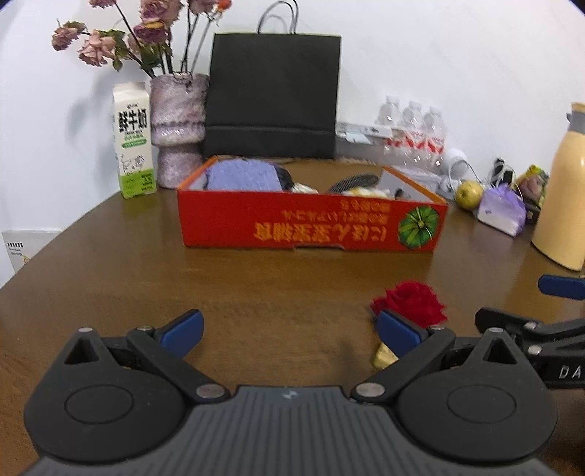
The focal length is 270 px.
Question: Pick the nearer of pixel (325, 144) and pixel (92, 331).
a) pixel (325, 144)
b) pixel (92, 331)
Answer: b) pixel (92, 331)

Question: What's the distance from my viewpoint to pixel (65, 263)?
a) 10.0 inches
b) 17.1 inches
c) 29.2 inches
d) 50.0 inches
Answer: a) 10.0 inches

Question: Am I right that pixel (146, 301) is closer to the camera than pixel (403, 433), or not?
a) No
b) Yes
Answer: a) No

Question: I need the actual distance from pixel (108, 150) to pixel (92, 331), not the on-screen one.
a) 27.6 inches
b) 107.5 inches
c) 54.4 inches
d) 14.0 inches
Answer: a) 27.6 inches

